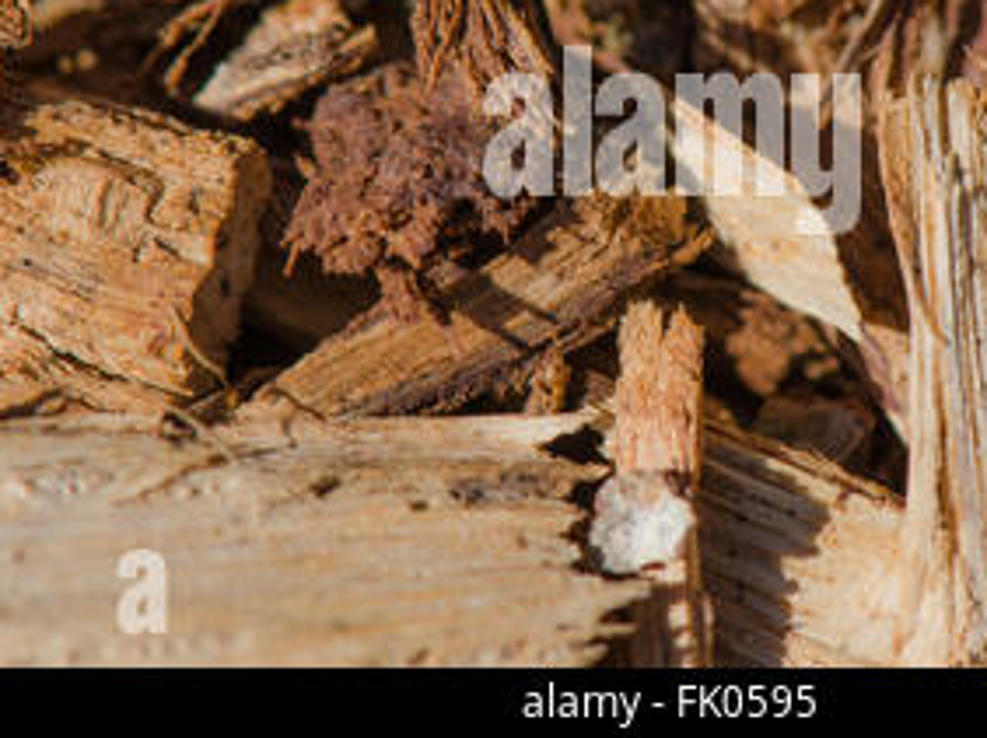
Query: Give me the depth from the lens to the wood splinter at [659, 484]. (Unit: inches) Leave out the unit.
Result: 4.4
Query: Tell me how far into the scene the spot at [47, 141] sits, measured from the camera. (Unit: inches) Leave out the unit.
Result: 4.8
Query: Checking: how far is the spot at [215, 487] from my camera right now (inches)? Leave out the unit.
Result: 4.3
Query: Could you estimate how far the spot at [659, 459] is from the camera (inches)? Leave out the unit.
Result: 4.5
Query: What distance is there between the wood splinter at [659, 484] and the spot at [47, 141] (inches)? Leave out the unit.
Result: 1.8
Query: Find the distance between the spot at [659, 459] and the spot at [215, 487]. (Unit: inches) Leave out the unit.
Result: 1.0
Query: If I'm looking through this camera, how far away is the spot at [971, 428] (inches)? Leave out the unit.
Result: 4.4
